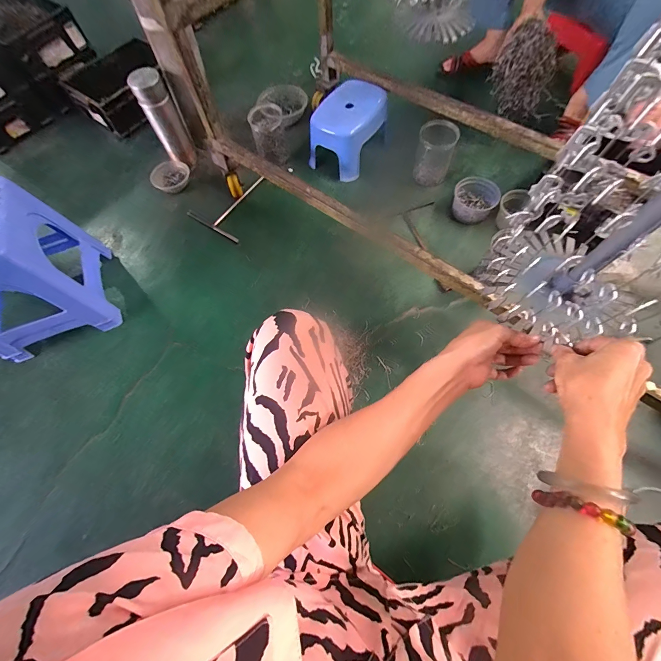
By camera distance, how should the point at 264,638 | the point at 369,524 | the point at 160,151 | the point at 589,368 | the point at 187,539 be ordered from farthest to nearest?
the point at 160,151
the point at 369,524
the point at 589,368
the point at 187,539
the point at 264,638

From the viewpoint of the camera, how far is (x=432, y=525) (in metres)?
0.626

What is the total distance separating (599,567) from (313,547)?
0.942 feet

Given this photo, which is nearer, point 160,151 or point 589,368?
point 589,368

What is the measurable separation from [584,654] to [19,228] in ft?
3.183

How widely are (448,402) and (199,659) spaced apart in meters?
0.303

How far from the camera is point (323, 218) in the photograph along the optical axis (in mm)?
931

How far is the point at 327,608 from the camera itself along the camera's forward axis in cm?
28.7

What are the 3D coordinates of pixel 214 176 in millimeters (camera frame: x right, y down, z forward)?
(-406, -540, 1131)

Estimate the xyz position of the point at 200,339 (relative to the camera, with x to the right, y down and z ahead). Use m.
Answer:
(-0.325, 0.021, 0.804)

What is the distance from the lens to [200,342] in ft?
2.633

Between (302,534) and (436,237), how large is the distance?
788 millimetres

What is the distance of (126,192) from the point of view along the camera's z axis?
1040 mm

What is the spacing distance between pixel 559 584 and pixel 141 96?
127.5 cm

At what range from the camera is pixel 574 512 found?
0.238m

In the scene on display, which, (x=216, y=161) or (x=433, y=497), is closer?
(x=433, y=497)

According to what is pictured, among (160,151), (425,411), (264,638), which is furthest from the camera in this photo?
(160,151)

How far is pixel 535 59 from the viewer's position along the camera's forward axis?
0.836 m

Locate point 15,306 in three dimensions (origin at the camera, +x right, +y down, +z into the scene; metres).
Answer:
(-0.811, -0.062, 0.830)

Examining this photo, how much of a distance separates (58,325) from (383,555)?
2.826ft

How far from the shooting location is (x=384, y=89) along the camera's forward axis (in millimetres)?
955

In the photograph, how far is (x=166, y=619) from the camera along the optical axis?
6.29 inches

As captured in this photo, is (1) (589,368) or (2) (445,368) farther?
(2) (445,368)
